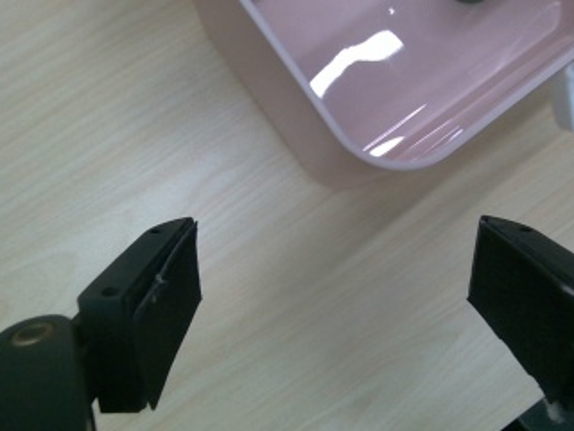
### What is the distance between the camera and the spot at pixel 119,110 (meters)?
About 0.238 m.

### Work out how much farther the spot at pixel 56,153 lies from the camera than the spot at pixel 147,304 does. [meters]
About 0.164 m.

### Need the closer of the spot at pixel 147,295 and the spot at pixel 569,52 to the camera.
The spot at pixel 147,295.

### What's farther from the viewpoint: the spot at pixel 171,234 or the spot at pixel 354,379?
The spot at pixel 354,379.

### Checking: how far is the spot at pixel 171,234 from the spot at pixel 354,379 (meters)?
About 0.201 m.

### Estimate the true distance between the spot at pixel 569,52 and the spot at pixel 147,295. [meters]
About 0.148 m.

